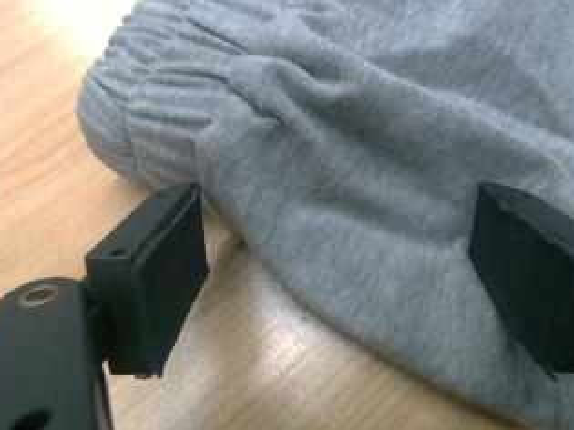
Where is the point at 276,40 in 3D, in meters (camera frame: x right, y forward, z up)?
(-0.002, 0.090, 0.039)

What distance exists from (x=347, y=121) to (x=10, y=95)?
0.138m

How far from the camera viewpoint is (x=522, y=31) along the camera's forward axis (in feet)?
0.290

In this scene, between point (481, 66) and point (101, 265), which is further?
point (481, 66)

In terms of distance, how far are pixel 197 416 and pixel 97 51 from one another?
13.8 centimetres

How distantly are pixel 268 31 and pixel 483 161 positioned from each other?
0.057m

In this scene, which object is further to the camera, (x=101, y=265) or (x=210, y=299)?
(x=210, y=299)

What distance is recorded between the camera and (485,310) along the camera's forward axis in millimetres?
84

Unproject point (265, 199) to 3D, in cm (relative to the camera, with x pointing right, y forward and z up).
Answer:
(-0.5, 9.2, 0.4)

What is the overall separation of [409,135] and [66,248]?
104 millimetres

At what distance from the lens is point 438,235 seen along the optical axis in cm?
9.1

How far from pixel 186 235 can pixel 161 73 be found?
0.041 metres

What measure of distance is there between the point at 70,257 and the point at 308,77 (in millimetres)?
89

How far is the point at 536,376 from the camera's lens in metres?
0.078

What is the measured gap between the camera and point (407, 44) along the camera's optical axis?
0.088 m

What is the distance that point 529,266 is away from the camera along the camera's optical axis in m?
0.072

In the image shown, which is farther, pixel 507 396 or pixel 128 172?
pixel 128 172

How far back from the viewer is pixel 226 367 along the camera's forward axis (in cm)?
10.1

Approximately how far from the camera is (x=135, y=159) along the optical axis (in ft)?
0.342

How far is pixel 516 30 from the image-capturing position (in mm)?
88

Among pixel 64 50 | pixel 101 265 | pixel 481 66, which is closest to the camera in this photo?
pixel 101 265

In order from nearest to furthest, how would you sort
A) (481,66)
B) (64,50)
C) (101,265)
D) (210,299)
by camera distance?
1. (101,265)
2. (481,66)
3. (210,299)
4. (64,50)

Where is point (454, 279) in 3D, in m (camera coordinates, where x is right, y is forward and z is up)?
(0.038, 0.087, -0.015)
